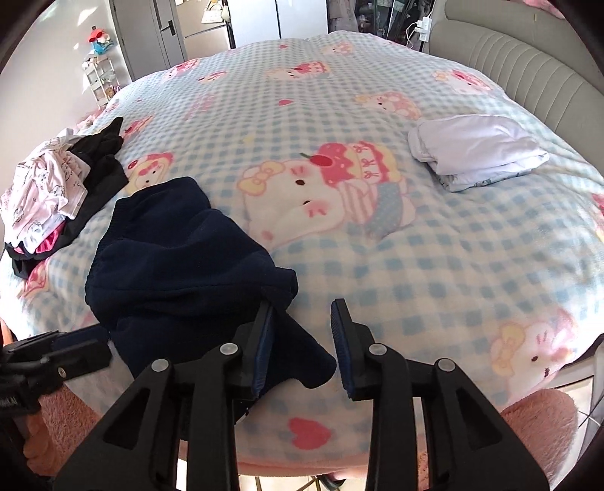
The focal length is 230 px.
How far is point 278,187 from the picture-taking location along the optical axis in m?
0.289

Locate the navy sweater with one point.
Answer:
(181,264)

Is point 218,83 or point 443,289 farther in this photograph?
point 218,83

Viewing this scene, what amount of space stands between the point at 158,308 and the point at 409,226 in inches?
9.68

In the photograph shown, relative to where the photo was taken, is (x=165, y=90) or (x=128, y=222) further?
(x=165, y=90)

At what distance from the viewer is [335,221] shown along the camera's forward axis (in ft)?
0.799

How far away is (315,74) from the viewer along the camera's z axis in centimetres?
58.5

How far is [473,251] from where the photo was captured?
7.65 inches

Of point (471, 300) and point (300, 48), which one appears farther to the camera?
point (300, 48)

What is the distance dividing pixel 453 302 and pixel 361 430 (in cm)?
13.2

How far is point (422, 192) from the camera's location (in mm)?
265

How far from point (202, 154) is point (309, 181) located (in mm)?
208

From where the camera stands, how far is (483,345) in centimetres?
13.9

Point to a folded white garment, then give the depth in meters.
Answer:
(479,151), 0.235 meters

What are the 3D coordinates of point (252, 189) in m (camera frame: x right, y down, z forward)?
(-0.061, -0.074, 0.287)

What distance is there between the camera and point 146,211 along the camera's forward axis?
23.7 centimetres

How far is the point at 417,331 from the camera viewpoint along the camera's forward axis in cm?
16.1

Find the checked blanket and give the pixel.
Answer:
(378,264)

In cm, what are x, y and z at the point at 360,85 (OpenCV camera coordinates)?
(16.3, -43.4, 50.4)

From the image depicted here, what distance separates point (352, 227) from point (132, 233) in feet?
0.828
